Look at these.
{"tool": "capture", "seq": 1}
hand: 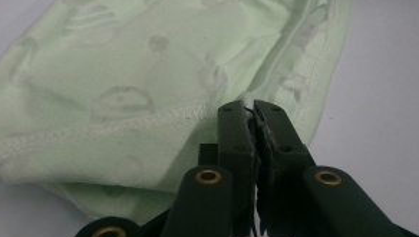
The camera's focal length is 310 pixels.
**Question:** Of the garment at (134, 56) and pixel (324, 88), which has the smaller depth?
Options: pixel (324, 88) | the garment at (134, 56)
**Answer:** the garment at (134, 56)

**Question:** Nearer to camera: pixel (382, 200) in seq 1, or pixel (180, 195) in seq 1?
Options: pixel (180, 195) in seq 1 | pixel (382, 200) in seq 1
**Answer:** pixel (180, 195) in seq 1

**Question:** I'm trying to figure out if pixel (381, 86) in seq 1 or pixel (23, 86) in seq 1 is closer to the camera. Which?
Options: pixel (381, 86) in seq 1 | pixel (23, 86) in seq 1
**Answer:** pixel (23, 86) in seq 1

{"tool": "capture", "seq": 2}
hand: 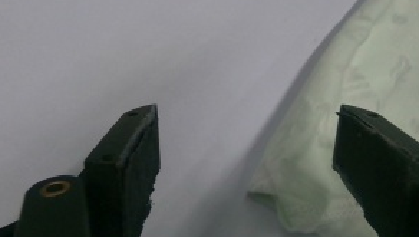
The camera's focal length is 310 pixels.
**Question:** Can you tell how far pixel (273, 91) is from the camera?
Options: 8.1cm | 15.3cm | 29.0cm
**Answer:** 15.3cm

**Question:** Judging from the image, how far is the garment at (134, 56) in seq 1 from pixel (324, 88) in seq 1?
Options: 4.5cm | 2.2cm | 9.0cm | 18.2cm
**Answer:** 9.0cm

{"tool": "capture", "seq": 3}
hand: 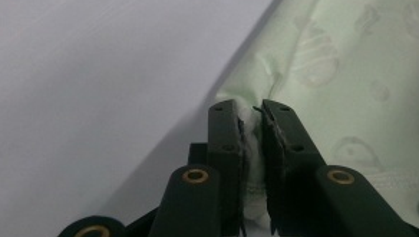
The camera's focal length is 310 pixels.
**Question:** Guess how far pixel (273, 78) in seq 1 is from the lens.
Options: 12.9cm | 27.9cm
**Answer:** 12.9cm

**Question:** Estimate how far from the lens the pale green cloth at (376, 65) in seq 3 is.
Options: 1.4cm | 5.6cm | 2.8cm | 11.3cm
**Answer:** 11.3cm

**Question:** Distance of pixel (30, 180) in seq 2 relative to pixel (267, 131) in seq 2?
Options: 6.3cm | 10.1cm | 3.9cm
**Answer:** 10.1cm

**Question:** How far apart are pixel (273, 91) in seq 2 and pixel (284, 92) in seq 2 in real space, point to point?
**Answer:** 0.6cm

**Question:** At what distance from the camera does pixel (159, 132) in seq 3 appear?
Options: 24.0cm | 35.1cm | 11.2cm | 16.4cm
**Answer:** 11.2cm

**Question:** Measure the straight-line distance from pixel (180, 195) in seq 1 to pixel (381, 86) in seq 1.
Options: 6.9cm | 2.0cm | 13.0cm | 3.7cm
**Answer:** 13.0cm

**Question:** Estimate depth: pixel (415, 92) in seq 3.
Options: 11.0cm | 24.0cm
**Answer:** 11.0cm

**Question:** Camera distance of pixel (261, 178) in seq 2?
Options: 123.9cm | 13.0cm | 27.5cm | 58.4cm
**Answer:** 13.0cm

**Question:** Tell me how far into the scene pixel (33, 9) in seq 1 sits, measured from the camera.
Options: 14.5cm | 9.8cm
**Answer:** 14.5cm

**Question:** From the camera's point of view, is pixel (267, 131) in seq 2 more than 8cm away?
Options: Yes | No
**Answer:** Yes

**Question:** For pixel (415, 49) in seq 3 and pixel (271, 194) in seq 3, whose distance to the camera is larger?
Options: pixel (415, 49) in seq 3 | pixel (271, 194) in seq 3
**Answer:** pixel (415, 49) in seq 3

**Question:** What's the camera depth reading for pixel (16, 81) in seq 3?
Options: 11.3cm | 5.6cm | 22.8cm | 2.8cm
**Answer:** 11.3cm

